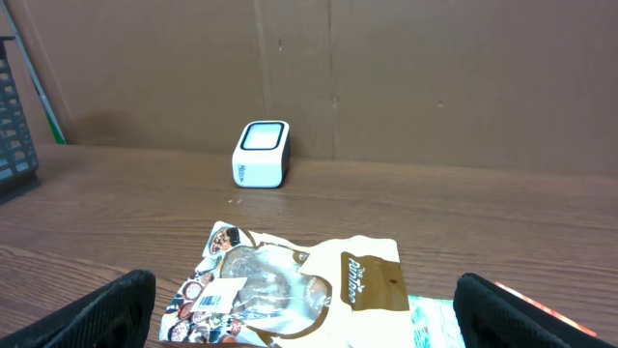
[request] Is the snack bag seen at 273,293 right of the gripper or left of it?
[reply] Left
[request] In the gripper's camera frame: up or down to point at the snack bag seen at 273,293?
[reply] Down
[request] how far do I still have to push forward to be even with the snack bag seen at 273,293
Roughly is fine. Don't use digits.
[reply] Sixteen centimetres
